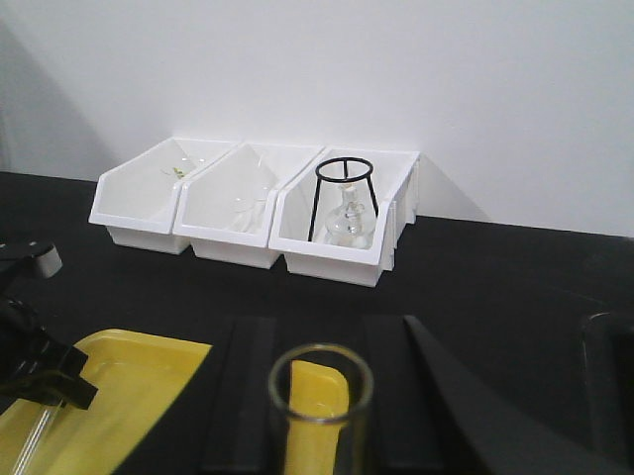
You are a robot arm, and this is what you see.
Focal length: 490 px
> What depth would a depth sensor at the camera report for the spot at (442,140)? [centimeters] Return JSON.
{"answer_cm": 74.2}
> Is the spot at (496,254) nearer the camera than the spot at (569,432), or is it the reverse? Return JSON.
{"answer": "spot at (569,432)"}
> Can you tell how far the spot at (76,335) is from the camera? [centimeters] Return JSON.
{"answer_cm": 62.1}
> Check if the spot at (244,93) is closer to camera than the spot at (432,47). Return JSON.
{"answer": false}
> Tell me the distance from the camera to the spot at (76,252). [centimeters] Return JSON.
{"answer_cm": 80.8}
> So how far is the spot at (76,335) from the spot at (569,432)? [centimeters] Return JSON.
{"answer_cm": 55.9}
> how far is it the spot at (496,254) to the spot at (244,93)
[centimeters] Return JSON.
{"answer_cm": 48.1}
